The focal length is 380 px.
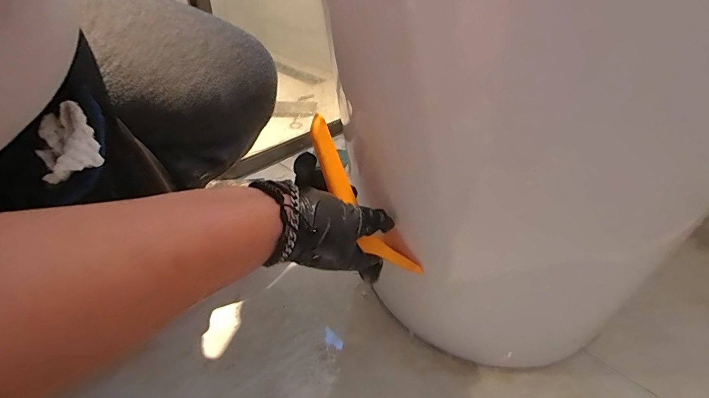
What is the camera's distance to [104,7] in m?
0.34

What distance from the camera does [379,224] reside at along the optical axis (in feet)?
1.07

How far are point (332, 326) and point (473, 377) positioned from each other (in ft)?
0.57

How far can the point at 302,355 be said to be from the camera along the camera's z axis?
0.45m

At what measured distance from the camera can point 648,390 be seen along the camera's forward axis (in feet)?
1.34

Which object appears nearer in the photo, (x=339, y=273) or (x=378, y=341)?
(x=378, y=341)

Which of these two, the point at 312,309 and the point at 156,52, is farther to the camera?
the point at 312,309

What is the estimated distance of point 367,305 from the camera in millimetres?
493

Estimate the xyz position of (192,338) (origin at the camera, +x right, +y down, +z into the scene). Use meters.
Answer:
(-0.192, 0.166, 0.448)

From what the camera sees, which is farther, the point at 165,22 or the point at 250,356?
the point at 250,356

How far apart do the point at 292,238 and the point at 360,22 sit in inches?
6.62

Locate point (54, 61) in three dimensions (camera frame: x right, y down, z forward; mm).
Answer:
(-204, -94, 257)

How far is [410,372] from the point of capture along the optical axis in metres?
0.42

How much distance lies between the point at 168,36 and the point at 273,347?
35.6 cm

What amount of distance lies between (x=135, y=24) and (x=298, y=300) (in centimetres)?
35.5

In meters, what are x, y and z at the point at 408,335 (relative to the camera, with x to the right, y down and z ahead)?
(0.065, 0.165, 0.458)

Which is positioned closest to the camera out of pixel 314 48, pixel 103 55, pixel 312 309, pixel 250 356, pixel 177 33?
pixel 103 55

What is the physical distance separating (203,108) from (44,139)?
128mm

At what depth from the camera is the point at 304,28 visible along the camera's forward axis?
1331 mm

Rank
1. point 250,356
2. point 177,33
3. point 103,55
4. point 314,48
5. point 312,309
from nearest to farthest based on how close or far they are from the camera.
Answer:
1. point 103,55
2. point 177,33
3. point 250,356
4. point 312,309
5. point 314,48

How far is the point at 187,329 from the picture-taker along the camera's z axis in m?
0.45

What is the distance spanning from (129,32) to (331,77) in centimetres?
104.6

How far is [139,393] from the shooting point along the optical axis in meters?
0.40
